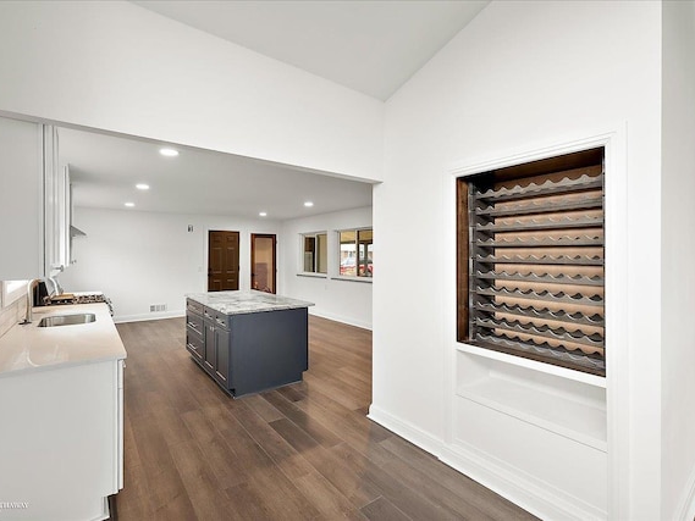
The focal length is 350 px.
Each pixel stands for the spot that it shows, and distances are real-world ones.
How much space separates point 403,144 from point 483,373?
5.94ft

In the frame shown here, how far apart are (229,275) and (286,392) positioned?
5.41 meters

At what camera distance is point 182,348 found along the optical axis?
5.22 meters

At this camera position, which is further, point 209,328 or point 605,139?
point 209,328

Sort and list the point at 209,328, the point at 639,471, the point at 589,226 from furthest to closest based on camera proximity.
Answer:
the point at 209,328
the point at 589,226
the point at 639,471

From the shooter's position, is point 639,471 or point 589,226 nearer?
point 639,471

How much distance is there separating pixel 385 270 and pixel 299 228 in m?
6.17

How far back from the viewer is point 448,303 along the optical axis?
2393mm

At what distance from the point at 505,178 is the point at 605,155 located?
0.70 metres

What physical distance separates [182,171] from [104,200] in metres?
3.11

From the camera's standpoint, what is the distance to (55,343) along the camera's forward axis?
2135 millimetres

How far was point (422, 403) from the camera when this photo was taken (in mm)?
2615

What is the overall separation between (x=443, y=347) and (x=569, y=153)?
1.38 m

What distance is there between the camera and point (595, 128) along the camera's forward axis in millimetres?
1732

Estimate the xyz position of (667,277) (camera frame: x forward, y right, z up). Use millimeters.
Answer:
(1663, 1475, -79)

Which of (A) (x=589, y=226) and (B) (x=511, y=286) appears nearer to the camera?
(A) (x=589, y=226)

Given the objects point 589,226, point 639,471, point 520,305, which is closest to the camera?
point 639,471

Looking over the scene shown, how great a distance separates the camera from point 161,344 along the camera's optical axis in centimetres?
538

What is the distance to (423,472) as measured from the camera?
2.30 metres

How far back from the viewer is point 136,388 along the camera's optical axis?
11.9 ft

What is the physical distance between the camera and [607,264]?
1697mm

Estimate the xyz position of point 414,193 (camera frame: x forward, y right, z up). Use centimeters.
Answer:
(266, 51, 51)

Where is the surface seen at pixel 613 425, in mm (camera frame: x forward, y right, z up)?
(1693, 1257, -781)
